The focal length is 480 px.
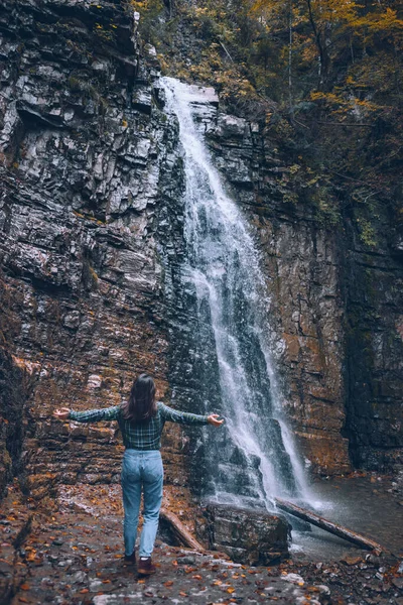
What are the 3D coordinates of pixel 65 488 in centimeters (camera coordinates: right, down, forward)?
(-229, 315, 821)

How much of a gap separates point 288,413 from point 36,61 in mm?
10930

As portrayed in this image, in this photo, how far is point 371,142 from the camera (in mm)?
16203

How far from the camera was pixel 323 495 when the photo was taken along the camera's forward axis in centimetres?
1198

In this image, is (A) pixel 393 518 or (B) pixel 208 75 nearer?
(A) pixel 393 518

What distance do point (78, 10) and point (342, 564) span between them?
513 inches

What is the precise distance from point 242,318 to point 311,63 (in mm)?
11264

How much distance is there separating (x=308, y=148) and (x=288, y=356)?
703 cm

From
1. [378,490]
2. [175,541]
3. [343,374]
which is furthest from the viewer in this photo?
[343,374]

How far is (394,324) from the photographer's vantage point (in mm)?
15008

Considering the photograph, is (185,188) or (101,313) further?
(185,188)

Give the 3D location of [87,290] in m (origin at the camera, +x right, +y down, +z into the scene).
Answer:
(-2.39, -0.24, 10.13)

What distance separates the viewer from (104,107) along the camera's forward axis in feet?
39.8

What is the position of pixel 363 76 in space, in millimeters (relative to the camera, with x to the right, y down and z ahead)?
(5403, -7557, 16203)

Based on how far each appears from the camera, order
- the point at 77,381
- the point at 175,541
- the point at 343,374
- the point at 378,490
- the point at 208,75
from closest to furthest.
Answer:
the point at 175,541 < the point at 77,381 < the point at 378,490 < the point at 343,374 < the point at 208,75

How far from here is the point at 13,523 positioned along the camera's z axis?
552cm

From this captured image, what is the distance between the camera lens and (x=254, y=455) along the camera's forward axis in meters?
11.0

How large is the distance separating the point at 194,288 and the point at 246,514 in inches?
226

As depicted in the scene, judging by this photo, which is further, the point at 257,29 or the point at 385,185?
the point at 257,29

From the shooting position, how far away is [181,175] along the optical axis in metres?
13.8

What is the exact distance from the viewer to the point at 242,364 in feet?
41.2

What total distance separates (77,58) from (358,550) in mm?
12125

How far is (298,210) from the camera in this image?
51.2ft
